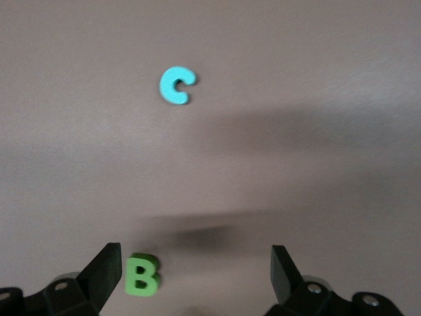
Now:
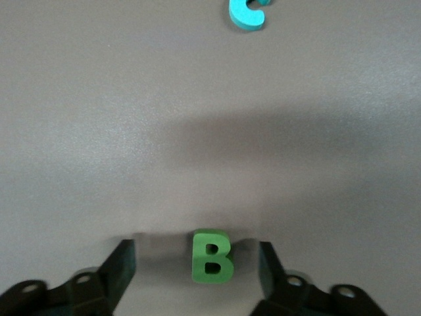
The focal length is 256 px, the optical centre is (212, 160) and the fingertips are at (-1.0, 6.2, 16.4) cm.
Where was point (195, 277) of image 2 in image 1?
[128, 290]
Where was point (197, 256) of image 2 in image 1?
[130, 275]
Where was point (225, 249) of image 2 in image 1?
[151, 271]
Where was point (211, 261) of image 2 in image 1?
[140, 279]
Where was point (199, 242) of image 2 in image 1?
[131, 264]
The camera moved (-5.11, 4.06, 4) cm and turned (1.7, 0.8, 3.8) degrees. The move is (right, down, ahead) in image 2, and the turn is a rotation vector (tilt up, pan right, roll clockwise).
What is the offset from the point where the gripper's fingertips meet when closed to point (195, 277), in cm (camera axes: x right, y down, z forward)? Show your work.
Same point in image 1: (128, 290)
Lens distortion: small
Without the rotation = (128, 290) rotated by (-1.7, -0.8, -3.8) degrees = (132, 306)
Parallax in x = 132 - 195 = -63 px
Pixels from centre = 132 - 212 = -80 px
Depth = (focal length × move right - pixels from centre × move ahead) / parallax = (256 × (-5.11) - (-80) × 4) / (-63) = (-1308.16 - (-320)) / (-63) = -988.16 / (-63) = 15.7 cm
Right of the camera = (x - centre x) × depth / focal length = (195 - 212) × 15.7 / 256 = -1.0 cm
Down from the camera = (y - centre y) × depth / focal length = (277 - 160) × 15.7 / 256 = 7.2 cm
Offset = (right, down, depth) - fingertips = (-1.0, 7.2, 15.7) - (-1.0, 6.2, 16.4) = (0.0, 1.0, -0.7) cm
Between the fingers? yes
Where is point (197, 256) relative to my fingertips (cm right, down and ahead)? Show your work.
Same point in image 1: (130, 275)
Lens distortion: small
Without the rotation = (130, 275) rotated by (-1.7, -0.8, -3.8) degrees = (133, 290)
Parallax in x = 133 - 197 = -64 px
Pixels from centre = 133 - 212 = -79 px
Depth = (focal length × move right - pixels from centre × move ahead) / parallax = (256 × (-5.11) - (-79) × 4) / (-64) = (-1308.16 - (-316)) / (-64) = -992.16 / (-64) = 15.5 cm
Right of the camera = (x - centre x) × depth / focal length = (197 - 212) × 15.5 / 256 = -0.9 cm
Down from the camera = (y - centre y) × depth / focal length = (256 - 160) × 15.5 / 256 = 5.8 cm
Offset = (right, down, depth) - fingertips = (-0.9, 5.8, 15.5) - (-1.0, 6.2, 16.4) = (0.1, -0.4, -0.9) cm
Between the fingers? yes
